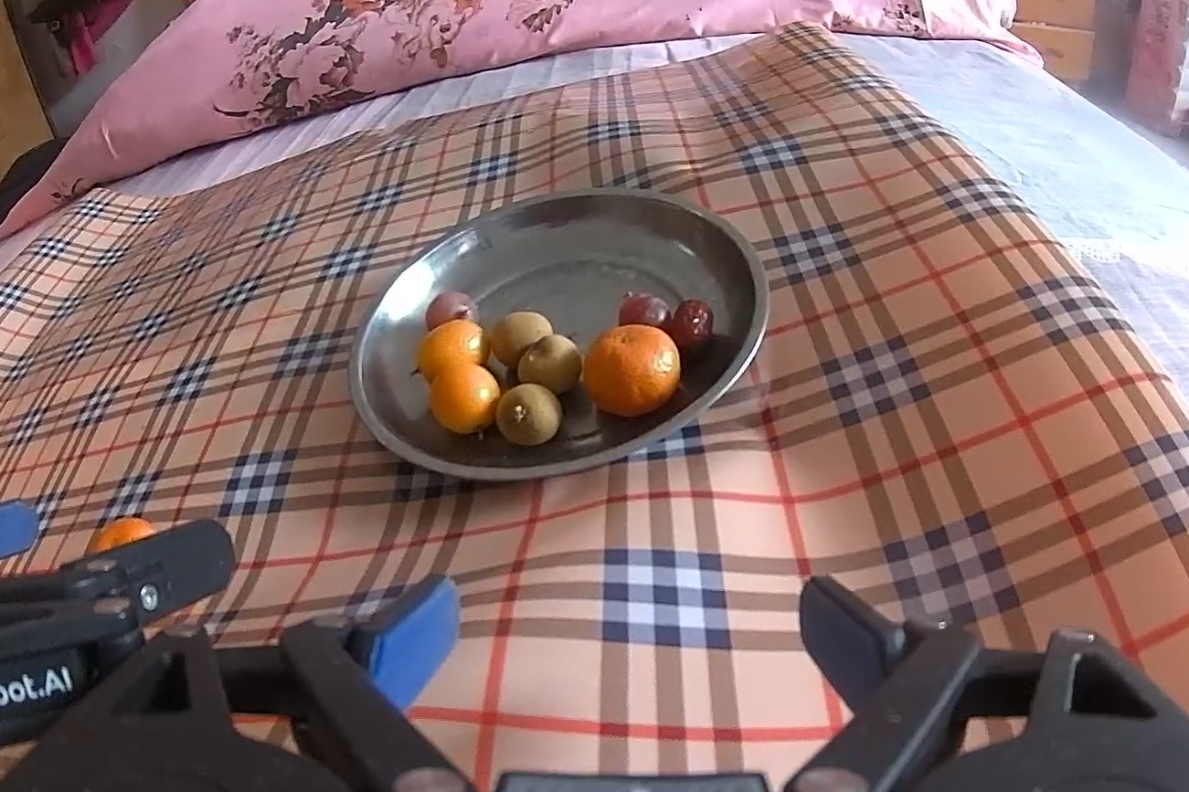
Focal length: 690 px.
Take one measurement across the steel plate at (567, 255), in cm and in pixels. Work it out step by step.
True size ≈ 20.6 cm
Opposite edges: (350, 388), (764, 281)
Size in the image = √((764 - 350)² + (388 - 281)²) = 428 px
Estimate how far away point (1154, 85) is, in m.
1.519
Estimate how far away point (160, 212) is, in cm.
68.0
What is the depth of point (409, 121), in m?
0.668
